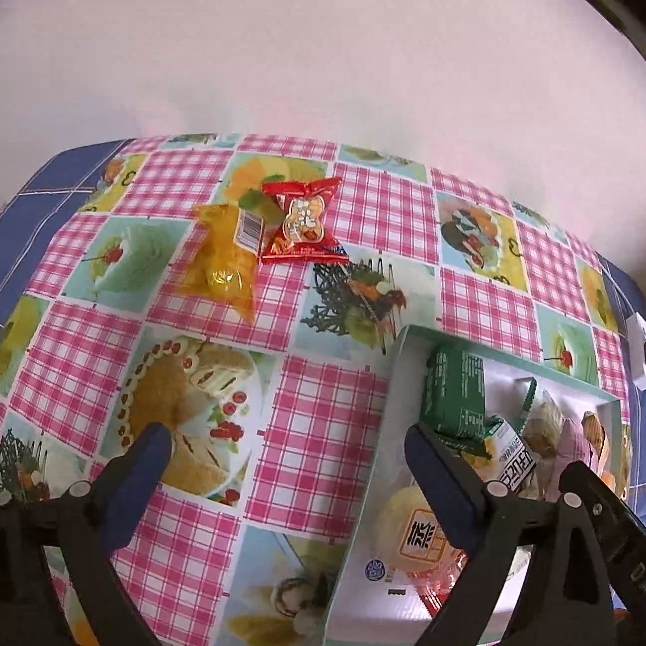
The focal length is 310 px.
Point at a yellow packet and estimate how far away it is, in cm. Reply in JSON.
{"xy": [224, 259], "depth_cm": 21.1}
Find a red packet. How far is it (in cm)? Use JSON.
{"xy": [304, 224], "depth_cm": 22.9}
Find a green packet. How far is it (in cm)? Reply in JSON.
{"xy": [453, 393], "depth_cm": 17.8}
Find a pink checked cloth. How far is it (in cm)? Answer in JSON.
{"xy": [182, 184], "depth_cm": 31.3}
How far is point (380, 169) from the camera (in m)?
0.314
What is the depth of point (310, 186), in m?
0.238
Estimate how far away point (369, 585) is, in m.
0.138
